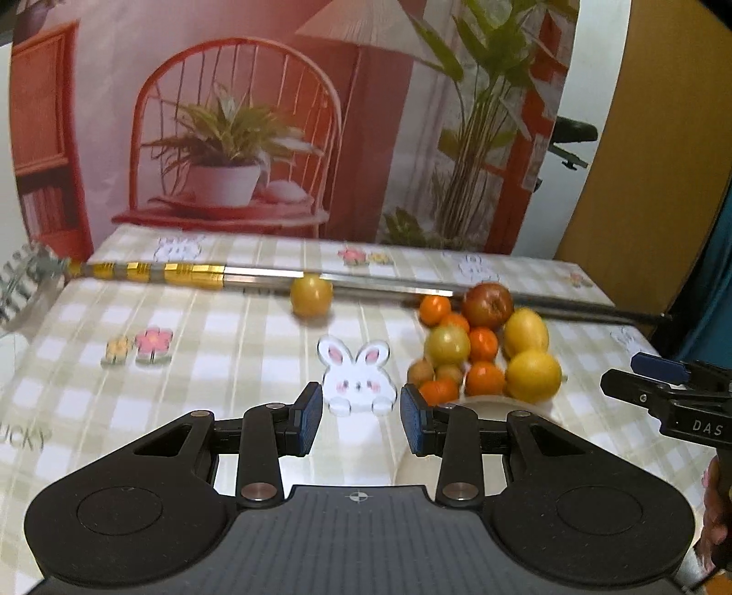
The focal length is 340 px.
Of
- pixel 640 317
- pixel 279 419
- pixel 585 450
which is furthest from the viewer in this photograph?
pixel 640 317

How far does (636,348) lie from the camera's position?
1.416 feet

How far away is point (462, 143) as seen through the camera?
0.646m

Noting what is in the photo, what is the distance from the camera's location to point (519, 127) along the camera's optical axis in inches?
25.13

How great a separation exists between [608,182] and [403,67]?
485mm

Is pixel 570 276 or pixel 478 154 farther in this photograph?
pixel 478 154

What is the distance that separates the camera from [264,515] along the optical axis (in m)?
0.052

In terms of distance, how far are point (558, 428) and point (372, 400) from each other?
22.5cm

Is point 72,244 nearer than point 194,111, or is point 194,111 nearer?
point 194,111

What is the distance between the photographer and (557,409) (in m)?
0.314

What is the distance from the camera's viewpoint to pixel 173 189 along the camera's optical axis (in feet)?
1.899

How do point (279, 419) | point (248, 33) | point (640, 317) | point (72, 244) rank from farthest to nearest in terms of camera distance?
point (72, 244) > point (640, 317) > point (248, 33) > point (279, 419)

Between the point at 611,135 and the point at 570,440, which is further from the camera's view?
the point at 611,135

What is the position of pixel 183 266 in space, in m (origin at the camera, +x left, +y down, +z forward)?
(0.209, -0.050, 0.367)

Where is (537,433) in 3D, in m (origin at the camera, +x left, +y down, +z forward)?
(-0.051, 0.036, 0.082)

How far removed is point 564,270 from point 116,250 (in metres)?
0.822

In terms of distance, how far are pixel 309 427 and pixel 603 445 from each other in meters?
0.347

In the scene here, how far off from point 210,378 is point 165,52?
571 mm

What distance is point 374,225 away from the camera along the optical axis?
740mm

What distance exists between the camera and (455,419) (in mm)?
95

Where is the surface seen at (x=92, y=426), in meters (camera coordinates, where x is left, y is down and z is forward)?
(0.222, 0.099, 0.206)

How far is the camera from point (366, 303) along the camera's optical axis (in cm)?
40.5

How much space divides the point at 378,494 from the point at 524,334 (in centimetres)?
32.8
